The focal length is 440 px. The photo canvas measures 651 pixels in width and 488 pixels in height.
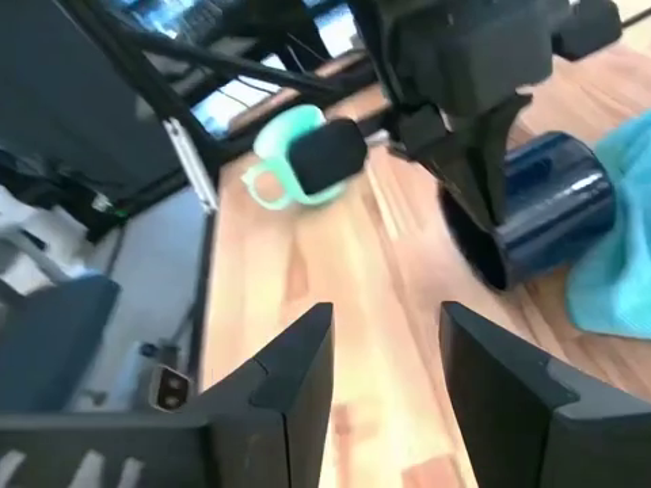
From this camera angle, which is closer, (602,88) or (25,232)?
(602,88)

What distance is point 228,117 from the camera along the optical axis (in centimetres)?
88.5

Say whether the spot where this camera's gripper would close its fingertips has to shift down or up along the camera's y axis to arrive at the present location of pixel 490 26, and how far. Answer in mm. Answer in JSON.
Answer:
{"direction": "up", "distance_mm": 107}

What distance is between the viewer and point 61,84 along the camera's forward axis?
2.952m

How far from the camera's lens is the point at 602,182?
0.909 ft

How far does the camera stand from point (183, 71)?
0.980 metres

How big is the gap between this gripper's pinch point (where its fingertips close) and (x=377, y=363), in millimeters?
268

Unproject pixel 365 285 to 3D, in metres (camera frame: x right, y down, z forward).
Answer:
(0.039, 0.040, 0.424)

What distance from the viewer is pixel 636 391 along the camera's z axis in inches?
10.20

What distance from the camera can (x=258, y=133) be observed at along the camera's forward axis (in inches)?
29.50

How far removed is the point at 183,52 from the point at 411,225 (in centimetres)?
44.1

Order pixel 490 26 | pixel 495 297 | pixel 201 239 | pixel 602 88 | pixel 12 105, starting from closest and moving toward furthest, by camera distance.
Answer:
pixel 490 26 < pixel 495 297 < pixel 602 88 < pixel 201 239 < pixel 12 105

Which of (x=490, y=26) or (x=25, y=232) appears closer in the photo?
(x=490, y=26)

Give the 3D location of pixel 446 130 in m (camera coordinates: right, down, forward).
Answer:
(0.063, -0.059, 0.225)

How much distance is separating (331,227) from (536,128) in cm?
24.2

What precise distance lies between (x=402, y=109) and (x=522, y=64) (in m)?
0.062

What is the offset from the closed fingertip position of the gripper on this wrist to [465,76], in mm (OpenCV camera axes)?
(43, -90, 76)

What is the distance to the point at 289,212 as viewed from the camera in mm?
569

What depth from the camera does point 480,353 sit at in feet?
0.257

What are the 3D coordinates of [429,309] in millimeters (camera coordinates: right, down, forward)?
(89, 56, 371)

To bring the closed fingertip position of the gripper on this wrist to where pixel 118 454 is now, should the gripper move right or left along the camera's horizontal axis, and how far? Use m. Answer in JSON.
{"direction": "left", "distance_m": 0.034}

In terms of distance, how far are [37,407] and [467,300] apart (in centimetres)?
125.7

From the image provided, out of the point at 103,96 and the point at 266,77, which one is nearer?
the point at 266,77

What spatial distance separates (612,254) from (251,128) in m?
0.610

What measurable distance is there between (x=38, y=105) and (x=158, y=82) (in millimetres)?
2804

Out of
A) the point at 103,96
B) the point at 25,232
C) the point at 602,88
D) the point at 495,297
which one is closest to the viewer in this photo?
the point at 495,297

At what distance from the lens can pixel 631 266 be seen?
277 mm
